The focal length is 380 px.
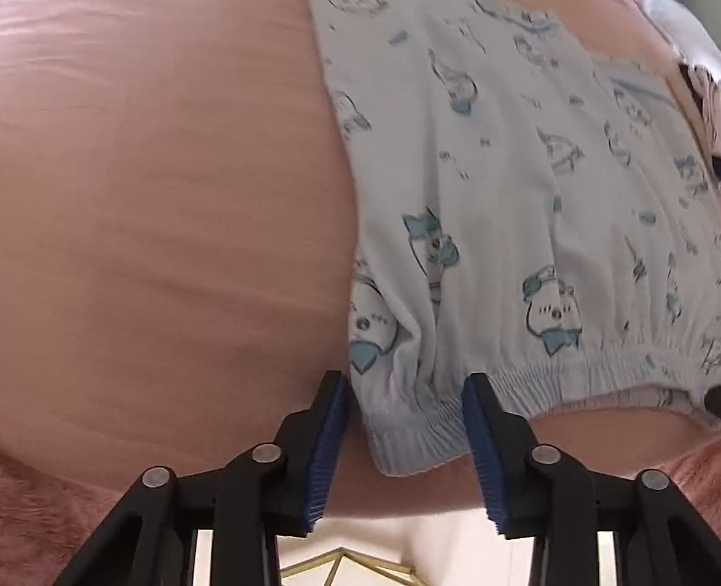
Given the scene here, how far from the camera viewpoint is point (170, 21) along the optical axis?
163 millimetres

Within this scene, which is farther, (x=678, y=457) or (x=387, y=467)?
(x=678, y=457)

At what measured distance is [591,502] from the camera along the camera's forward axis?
5.8 centimetres

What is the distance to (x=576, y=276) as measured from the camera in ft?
0.531

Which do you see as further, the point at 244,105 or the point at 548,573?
the point at 244,105

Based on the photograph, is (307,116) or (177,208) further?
(307,116)

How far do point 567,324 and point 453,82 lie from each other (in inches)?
5.67

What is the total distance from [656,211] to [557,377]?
161mm

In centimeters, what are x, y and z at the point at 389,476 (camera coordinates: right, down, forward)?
(0.9, 6.6, 12.5)

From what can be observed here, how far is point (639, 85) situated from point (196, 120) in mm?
389

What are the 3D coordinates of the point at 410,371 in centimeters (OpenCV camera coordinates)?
(1.7, 2.8, 13.1)

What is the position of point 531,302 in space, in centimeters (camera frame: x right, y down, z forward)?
(7.3, 0.4, 15.1)

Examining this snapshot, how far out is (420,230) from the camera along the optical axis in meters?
0.149

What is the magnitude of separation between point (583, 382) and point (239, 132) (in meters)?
0.192

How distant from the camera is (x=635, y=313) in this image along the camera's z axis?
16.7 cm

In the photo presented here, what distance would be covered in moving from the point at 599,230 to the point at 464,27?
17.1 centimetres

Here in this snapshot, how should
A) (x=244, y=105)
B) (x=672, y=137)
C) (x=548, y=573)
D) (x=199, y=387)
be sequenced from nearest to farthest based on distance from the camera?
(x=548, y=573) → (x=199, y=387) → (x=244, y=105) → (x=672, y=137)

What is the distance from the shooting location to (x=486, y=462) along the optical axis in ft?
0.286

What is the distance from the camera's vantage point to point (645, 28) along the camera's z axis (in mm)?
465

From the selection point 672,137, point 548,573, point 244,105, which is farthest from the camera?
point 672,137

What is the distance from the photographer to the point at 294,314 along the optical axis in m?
0.134

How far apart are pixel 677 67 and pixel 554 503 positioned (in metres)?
0.652

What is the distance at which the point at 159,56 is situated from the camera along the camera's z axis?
15.4cm
